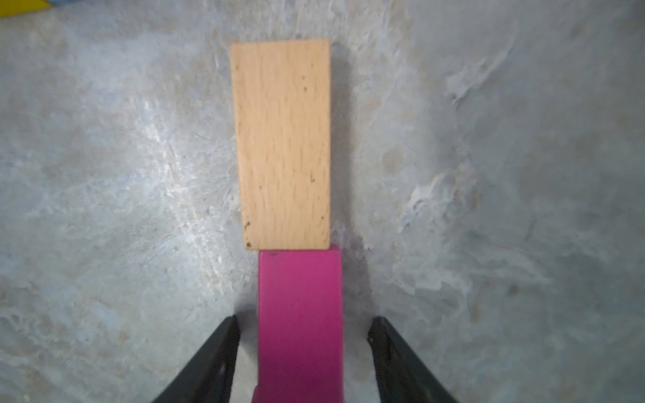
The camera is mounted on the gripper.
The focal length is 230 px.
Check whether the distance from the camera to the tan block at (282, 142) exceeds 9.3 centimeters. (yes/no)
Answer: No
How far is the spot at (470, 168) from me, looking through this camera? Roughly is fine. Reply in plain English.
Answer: Around 9 centimeters.
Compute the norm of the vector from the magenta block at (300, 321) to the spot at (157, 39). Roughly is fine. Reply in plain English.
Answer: About 11 centimeters apart.
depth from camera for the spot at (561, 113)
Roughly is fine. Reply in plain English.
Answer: 8 centimeters or so.
